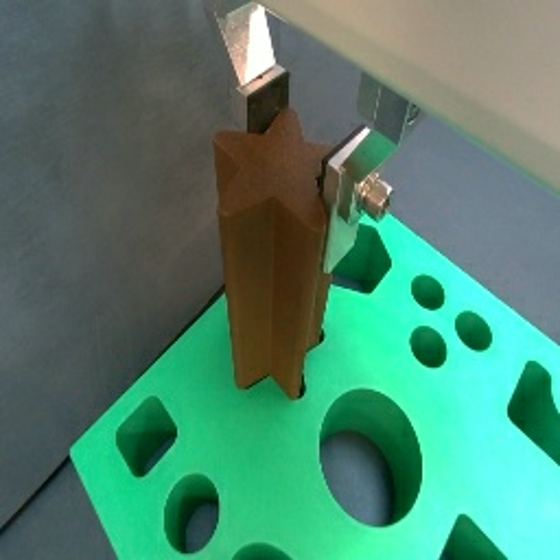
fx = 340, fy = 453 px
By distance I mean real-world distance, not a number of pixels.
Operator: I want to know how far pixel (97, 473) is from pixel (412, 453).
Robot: ~165 millimeters
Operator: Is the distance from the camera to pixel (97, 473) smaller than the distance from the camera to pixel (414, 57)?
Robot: No
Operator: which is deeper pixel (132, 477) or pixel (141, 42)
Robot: Pixel (141, 42) is the farther one.
